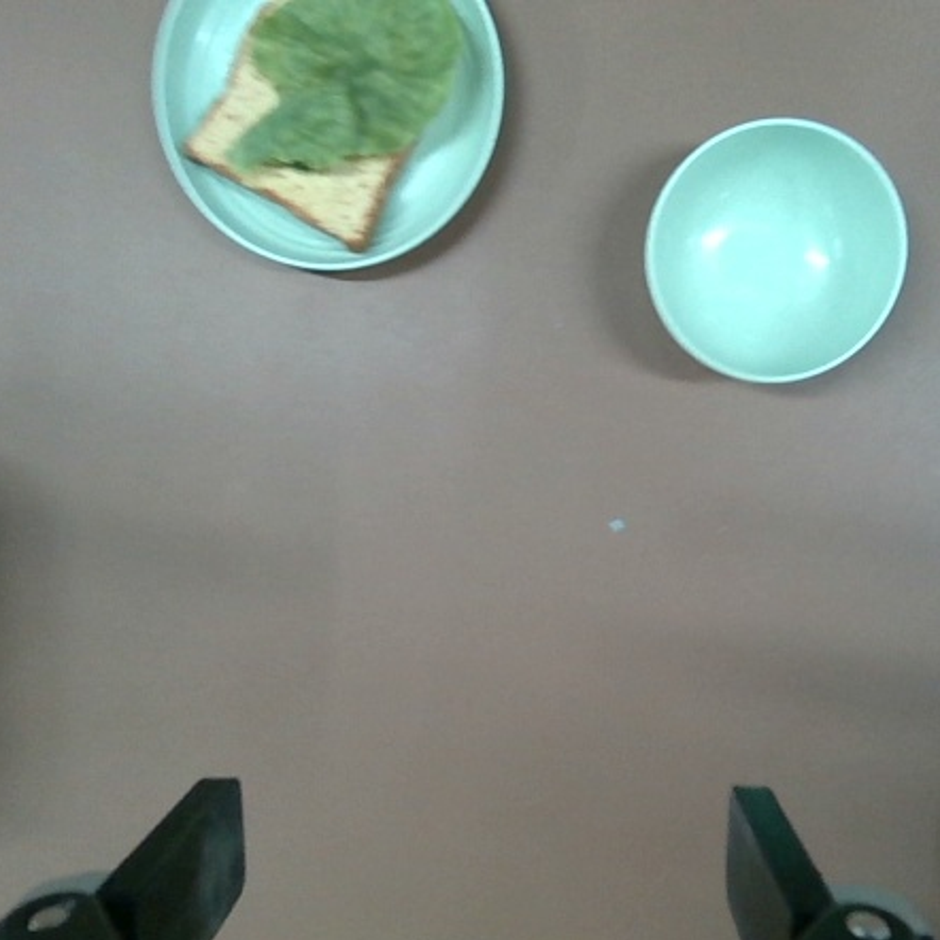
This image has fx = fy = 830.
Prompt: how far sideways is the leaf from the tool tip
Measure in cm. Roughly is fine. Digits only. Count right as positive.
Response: -11

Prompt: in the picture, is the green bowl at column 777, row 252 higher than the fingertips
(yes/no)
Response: Yes.

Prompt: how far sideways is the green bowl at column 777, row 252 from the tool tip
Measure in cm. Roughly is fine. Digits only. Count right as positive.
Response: 15

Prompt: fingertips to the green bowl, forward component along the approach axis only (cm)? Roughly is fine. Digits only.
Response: 33

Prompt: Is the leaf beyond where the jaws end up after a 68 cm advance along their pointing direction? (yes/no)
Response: No.

